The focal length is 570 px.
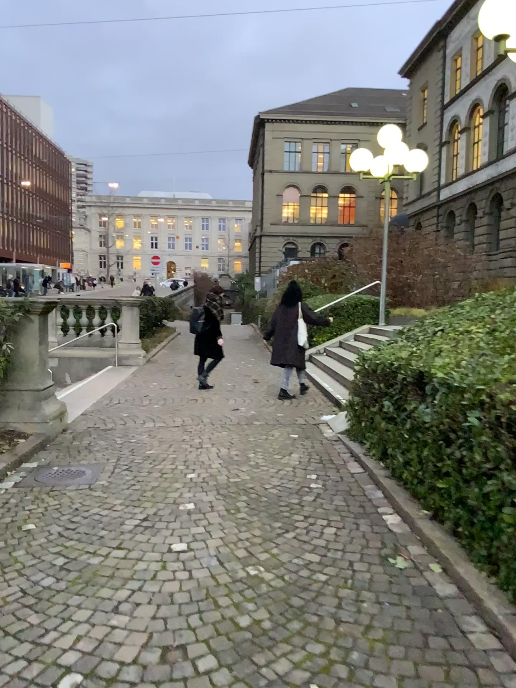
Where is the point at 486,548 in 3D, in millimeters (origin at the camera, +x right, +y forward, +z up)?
(1149, 2846, -1060)

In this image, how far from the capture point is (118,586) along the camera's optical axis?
9.32 feet

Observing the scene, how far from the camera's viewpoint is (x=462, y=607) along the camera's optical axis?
2621mm

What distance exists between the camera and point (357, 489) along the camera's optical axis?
13.9 ft

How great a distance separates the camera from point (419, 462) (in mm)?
3787

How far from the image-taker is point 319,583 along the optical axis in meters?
2.87

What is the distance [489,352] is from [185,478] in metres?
2.41

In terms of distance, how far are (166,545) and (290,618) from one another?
0.98 meters

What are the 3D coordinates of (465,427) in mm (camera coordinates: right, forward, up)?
(1165, 3186, -509)

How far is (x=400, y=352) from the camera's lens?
4746 millimetres

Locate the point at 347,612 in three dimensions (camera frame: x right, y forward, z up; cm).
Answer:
(41, 261, -127)

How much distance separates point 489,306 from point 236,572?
3.16 m

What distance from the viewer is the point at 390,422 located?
14.9ft

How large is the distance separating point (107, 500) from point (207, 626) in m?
1.71

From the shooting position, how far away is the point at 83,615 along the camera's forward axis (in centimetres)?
259

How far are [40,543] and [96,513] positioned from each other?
0.47 meters

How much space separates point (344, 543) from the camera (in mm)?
3320
